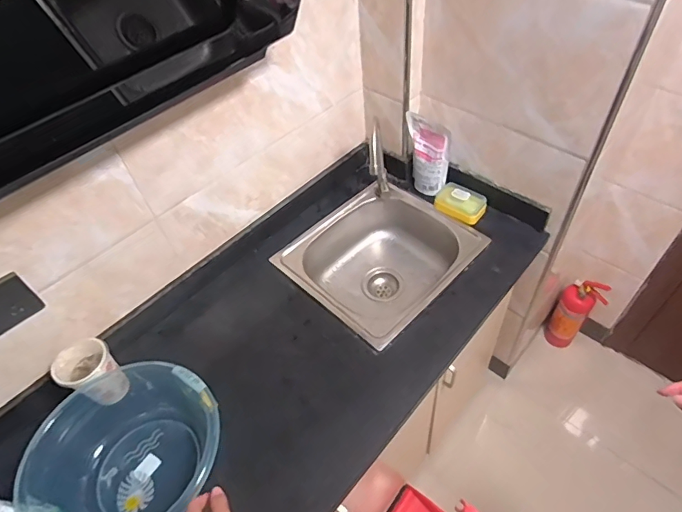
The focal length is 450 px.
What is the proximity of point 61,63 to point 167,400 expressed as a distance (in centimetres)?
77.2

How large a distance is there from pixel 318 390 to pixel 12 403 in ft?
1.783

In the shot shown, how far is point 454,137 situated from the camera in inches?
44.02

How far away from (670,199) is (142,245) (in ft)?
4.474

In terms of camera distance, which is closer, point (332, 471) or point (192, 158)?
point (332, 471)

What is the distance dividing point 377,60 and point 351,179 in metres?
0.322

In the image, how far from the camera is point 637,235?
133.1 cm

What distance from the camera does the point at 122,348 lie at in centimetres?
92.9

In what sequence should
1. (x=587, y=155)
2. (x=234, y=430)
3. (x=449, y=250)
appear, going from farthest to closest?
(x=449, y=250)
(x=587, y=155)
(x=234, y=430)

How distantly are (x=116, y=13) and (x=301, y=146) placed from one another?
0.608 m

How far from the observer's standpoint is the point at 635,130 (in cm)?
114.2

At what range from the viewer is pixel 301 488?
2.551ft

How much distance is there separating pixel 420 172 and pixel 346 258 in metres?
0.317

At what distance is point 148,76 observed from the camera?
50.26 inches

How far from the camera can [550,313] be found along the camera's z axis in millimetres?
1700

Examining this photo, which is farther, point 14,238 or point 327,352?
point 327,352

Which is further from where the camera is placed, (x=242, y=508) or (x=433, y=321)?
(x=433, y=321)

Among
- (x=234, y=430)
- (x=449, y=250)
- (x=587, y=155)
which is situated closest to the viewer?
(x=234, y=430)

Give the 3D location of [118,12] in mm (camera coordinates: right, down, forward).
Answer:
(-568, -627, 1204)

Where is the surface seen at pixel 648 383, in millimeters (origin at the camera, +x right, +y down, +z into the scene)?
(1190, 493, 1629)

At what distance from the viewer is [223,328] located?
94.7 centimetres

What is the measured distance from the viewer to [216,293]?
100.0 cm

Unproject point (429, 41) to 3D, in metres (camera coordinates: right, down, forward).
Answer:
(0.204, -0.487, 1.001)
